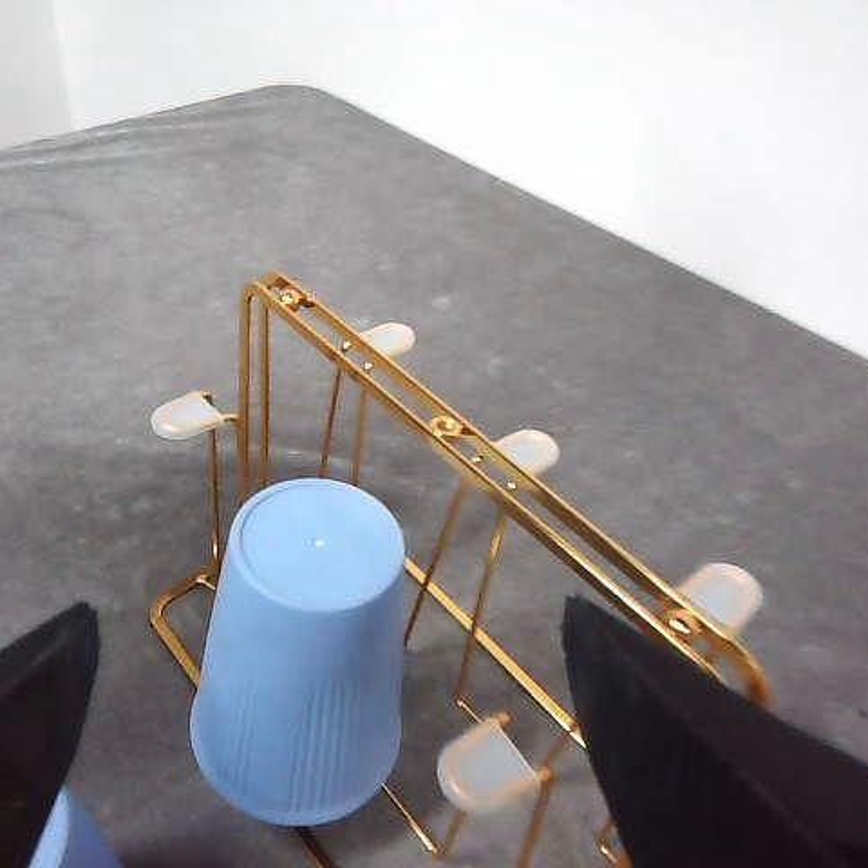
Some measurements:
The true width of the blue cup at (299,697) is 0.068 m.
The longest side of the blue cup at (299,697) is approximately 0.124 m.
The estimated depth of the blue cup at (299,697) from the camera is 0.260 m.
